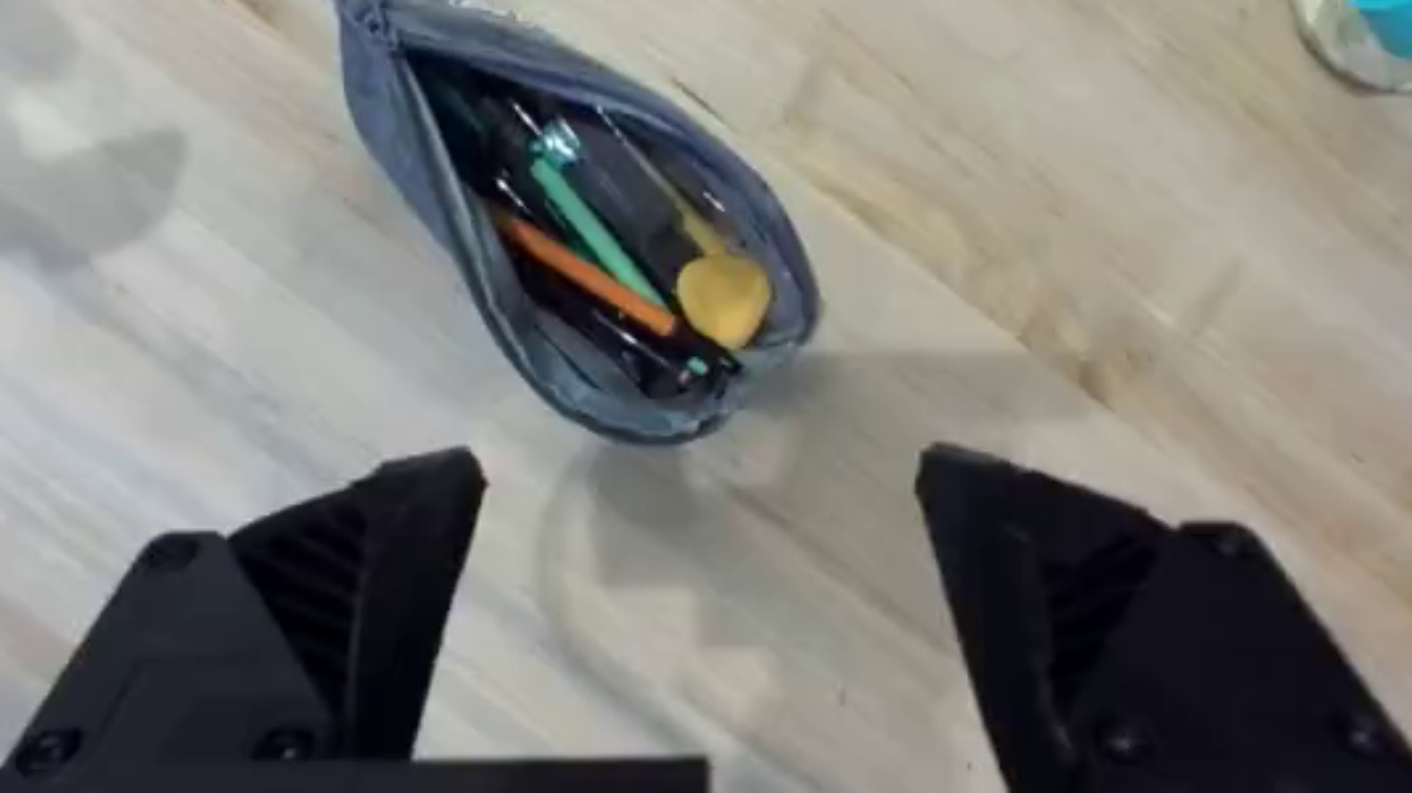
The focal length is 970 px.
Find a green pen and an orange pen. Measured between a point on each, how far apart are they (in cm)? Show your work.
Green pen: pixel (593, 226), depth: about 40.7 cm
Orange pen: pixel (577, 278), depth: about 40.6 cm
Offset across the image: about 2.3 cm
Depth offset = 40.7 - 40.6 = 0.1 cm
Distance = sqrt(offset across the image^2 + depth offset^2) = sqrt(2.3^2 + 0.1^2) = 2.3 cm
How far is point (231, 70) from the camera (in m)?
0.442
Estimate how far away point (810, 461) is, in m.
0.447
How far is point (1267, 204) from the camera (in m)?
0.437
